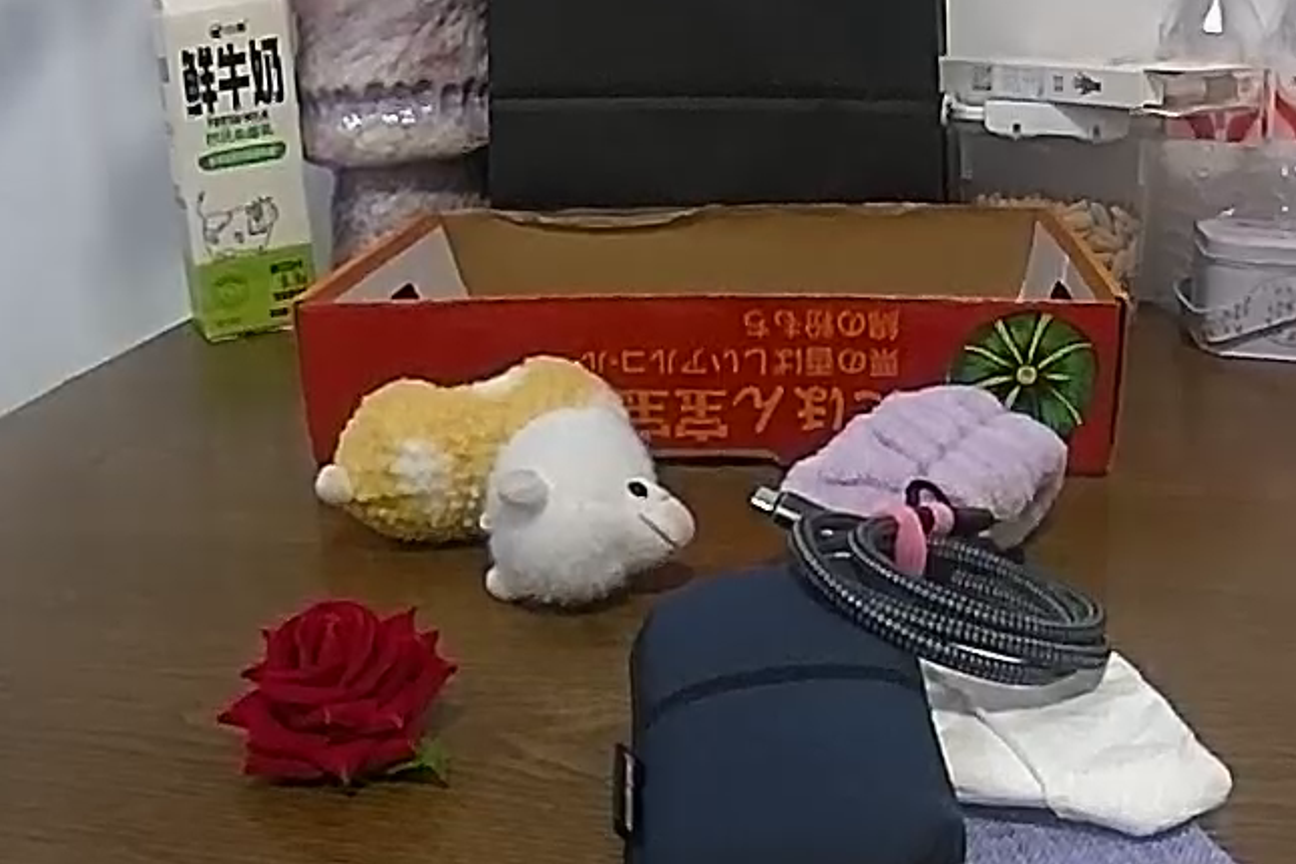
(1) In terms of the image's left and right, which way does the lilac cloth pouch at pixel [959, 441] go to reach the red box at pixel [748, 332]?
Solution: Left.
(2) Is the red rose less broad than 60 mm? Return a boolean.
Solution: True
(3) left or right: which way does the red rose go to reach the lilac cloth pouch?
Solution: Right.
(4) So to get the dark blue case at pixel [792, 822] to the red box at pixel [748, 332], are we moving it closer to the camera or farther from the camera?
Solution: Farther.
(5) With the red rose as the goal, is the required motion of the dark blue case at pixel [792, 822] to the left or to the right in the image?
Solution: Left.
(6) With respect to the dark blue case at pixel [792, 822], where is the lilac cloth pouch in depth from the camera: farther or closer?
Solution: Farther.
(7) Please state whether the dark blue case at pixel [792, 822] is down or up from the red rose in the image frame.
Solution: Down.
